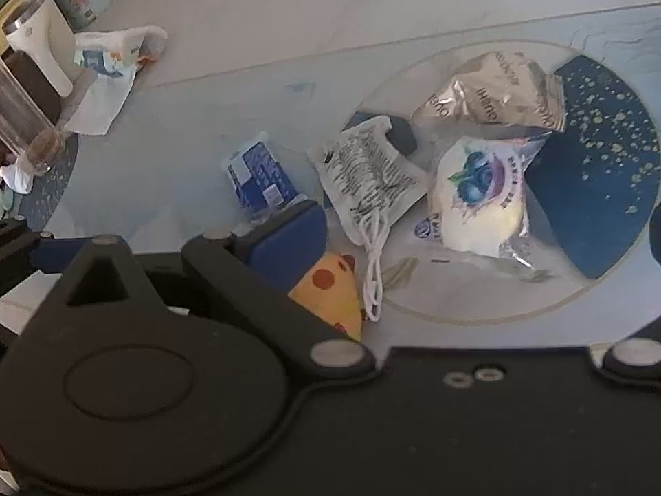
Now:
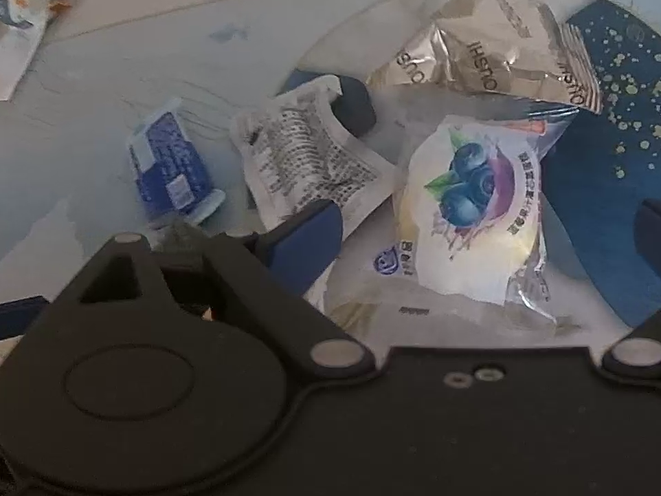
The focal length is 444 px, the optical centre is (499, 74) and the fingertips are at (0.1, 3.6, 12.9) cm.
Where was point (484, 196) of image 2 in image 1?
[485, 184]
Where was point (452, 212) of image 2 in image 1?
[465, 194]
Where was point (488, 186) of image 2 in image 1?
[488, 178]
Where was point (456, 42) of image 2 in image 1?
[469, 89]
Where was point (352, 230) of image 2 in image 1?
[400, 216]
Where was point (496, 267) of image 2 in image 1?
[493, 231]
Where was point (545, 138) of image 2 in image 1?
[527, 149]
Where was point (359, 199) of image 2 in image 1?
[403, 196]
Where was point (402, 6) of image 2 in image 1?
[433, 65]
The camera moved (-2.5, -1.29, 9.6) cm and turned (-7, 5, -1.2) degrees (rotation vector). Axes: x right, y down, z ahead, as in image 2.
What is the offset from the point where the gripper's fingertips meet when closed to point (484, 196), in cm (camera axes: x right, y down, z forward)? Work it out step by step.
Same point in image 1: (485, 184)
Lens distortion: small
Corrected for the turn = (485, 184) rotated by (7, -5, 1.2) degrees = (445, 128)
Shift in y = 128 - 196 = -68 px
Pixels from centre = 128 - 74 = 54 px
Depth = (focal length · move down - pixels from centre · move ahead) / shift = (444 · (-1.29) - 54 · 9.6) / (-68) = (-572.76 - 518.4) / (-68) = -1091.16 / (-68) = 16.0 cm
Right of the camera = (x - centre x) · depth / focal length = (484 - 499) · 16.0 / 444 = -0.5 cm
Down from the camera = (y - centre y) · depth / focal length = (196 - 74) · 16.0 / 444 = 4.4 cm
From the fingertips = (right, down, depth) - fingertips = (-0.5, 4.4, 16.0) - (0.1, 3.6, 12.9) = (-0.6, 0.8, 3.1) cm
Between the fingers? no
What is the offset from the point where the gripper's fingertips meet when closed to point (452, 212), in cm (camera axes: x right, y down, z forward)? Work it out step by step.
Same point in image 1: (465, 194)
Lens distortion: small
Corrected for the turn = (465, 194) rotated by (7, -5, 1.2) degrees = (425, 137)
Shift in y = 137 - 212 = -75 px
Pixels from centre = 137 - 74 = 63 px
Depth = (focal length · move down - pixels from centre · move ahead) / shift = (444 · (-1.29) - 63 · 9.6) / (-75) = (-572.76 - 604.8) / (-75) = -1177.56 / (-75) = 15.7 cm
Right of the camera ≈ -1.7 cm
Down from the camera ≈ 5.1 cm
From the fingertips = (right, down, depth) - fingertips = (-1.7, 5.1, 15.7) - (0.1, 3.6, 12.9) = (-1.8, 1.5, 2.8) cm
Between the fingers? no
